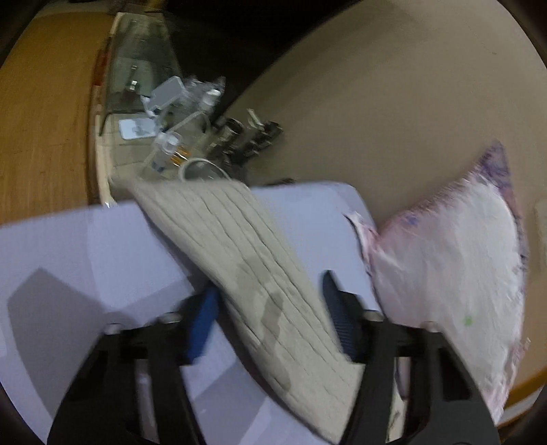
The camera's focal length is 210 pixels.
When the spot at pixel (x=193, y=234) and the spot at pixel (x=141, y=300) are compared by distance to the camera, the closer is the spot at pixel (x=141, y=300).
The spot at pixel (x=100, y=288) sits 6 cm from the camera.
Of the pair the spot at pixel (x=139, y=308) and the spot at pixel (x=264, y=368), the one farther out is the spot at pixel (x=264, y=368).
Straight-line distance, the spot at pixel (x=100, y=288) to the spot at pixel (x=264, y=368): 9 cm.
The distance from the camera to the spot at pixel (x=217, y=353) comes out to 9 cm.
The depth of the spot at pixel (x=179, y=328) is 6 cm.
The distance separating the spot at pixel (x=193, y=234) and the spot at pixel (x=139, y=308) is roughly 4 cm.
